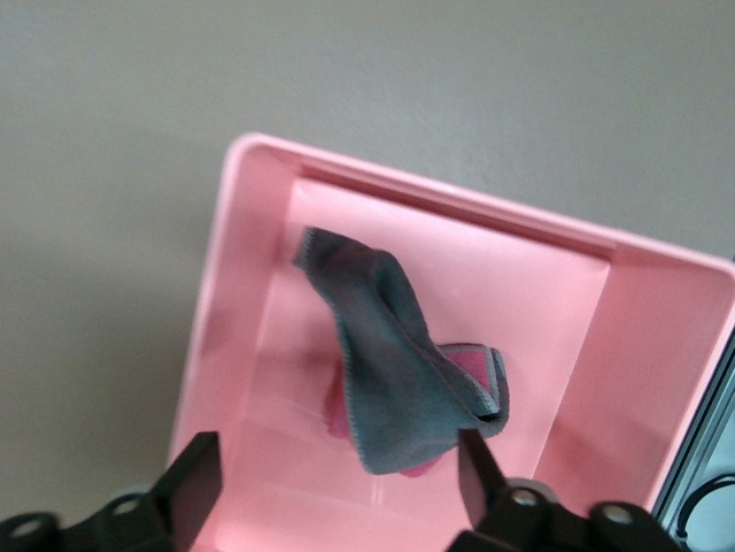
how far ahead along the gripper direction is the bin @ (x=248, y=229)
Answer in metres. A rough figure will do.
0.08 m

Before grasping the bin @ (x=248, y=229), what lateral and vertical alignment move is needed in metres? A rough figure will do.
left by 0.05 m, up by 0.08 m

